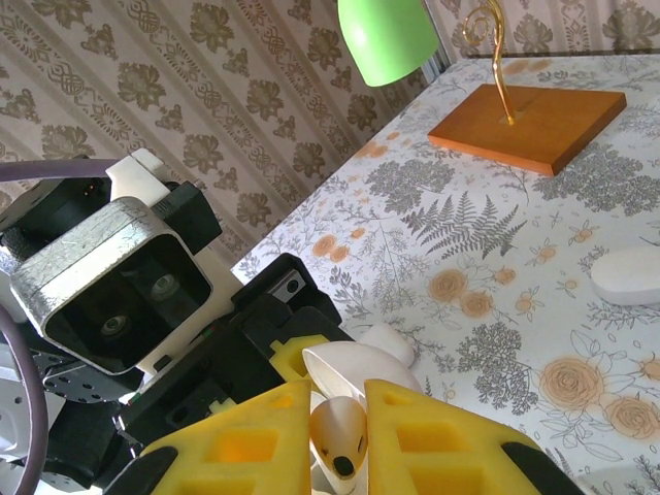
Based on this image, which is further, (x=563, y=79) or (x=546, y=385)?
(x=563, y=79)

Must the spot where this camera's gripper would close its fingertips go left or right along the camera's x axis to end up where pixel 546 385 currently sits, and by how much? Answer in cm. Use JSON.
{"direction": "right", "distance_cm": 16.2}

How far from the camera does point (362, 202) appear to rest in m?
0.604

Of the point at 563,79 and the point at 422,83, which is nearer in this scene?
the point at 563,79

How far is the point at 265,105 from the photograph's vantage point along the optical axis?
70.1cm

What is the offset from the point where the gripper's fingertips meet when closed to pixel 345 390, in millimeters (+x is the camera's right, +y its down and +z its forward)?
(2, 3, 15)

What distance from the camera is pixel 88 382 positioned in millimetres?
245

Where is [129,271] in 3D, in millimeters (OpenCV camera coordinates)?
(-55, 7, 109)

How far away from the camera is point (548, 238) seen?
0.389 metres

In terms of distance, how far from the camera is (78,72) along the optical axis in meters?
0.568

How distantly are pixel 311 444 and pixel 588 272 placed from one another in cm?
34.3

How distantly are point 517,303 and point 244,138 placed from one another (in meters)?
0.528

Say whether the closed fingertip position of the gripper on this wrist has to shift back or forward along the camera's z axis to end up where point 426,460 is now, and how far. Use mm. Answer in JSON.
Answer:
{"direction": "back", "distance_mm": 34}

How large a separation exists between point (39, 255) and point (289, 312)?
81 millimetres

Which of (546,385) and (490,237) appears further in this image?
(490,237)

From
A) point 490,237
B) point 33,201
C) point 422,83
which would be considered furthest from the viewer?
point 422,83

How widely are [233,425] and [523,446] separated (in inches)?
1.88

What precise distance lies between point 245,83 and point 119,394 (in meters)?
0.560

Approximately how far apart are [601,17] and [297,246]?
510 millimetres

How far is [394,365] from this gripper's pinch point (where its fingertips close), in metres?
0.020

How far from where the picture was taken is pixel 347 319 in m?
0.465

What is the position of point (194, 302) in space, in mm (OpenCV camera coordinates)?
(-46, 18, 134)

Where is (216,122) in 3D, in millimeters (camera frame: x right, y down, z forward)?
(-196, -210, 674)

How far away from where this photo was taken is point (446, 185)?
1.723 ft

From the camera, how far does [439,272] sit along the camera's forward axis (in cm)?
43.5

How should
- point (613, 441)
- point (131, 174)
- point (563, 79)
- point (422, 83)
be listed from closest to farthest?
point (131, 174), point (613, 441), point (563, 79), point (422, 83)

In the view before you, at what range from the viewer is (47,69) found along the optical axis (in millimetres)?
551
